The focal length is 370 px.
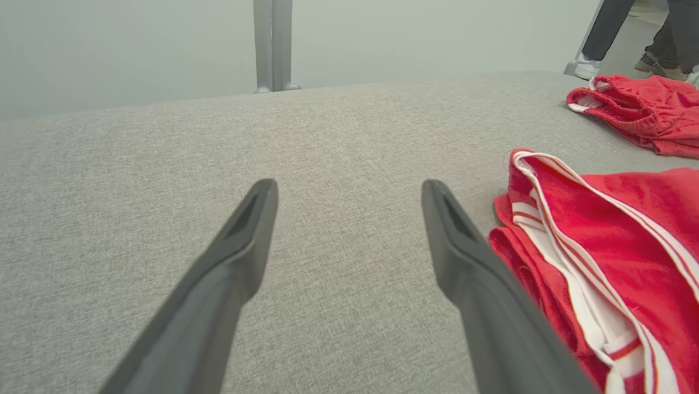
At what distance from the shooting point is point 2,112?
0.53 m

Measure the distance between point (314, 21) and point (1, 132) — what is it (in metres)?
0.54

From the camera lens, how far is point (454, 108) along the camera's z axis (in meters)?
0.41

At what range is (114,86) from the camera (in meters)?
0.58

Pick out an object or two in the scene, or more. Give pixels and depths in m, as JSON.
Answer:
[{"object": "garment", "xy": [651, 265], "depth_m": 0.210}]

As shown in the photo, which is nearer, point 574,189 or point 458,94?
point 574,189

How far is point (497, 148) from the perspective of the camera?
33.8cm

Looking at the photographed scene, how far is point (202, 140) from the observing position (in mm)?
301

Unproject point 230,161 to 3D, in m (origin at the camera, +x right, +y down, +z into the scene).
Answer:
(-0.092, -0.029, 0.279)

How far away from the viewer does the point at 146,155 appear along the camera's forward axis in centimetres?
27.6

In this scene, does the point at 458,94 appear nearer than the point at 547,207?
No

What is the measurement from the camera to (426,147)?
32.5 cm

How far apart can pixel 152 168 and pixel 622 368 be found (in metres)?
0.31

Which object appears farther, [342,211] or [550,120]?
[550,120]

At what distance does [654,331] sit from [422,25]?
75.5 cm

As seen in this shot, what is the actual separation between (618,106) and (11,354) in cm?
55.3

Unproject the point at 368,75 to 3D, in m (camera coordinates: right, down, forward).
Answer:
(0.046, -0.279, 0.809)

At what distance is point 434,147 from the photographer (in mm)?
327
